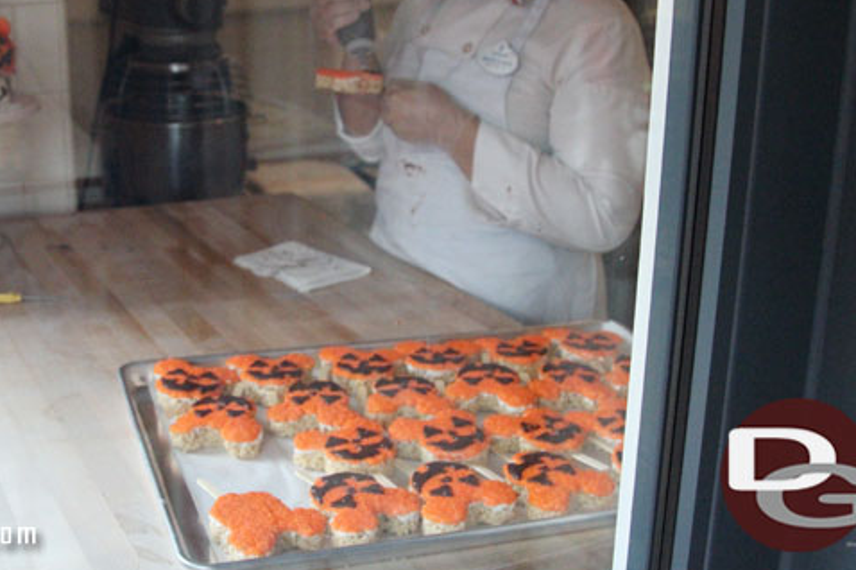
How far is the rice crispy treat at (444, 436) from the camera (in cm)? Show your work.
Opposite edges: (390, 437), (487, 438)
True span ≈ 7.5 cm
Span in the image = √((487 − 390)² + (438 − 437)²) = 97 px
Focal length ≈ 1080 px
Distance = focal length × true span ÷ span in the image = 1080 × 7.5 ÷ 97 = 83.5 cm
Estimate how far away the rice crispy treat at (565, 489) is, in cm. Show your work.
Opposite edges: (514, 488), (610, 474)
True span ≈ 6.6 cm
Span in the image = √((610 − 514)² + (488 − 474)²) = 97 px
Distance = focal length × true span ÷ span in the image = 1080 × 6.6 ÷ 97 = 73.5 cm
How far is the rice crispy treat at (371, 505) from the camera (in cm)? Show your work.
Opposite edges: (312, 505), (420, 505)
True span ≈ 7.2 cm
Span in the image = 420 − 312 = 108 px
Distance = focal length × true span ÷ span in the image = 1080 × 7.2 ÷ 108 = 72.0 cm
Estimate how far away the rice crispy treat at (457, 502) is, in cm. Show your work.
Opposite edges: (414, 492), (516, 492)
True span ≈ 7.0 cm
Span in the image = 516 − 414 = 102 px
Distance = focal length × true span ÷ span in the image = 1080 × 7.0 ÷ 102 = 74.1 cm
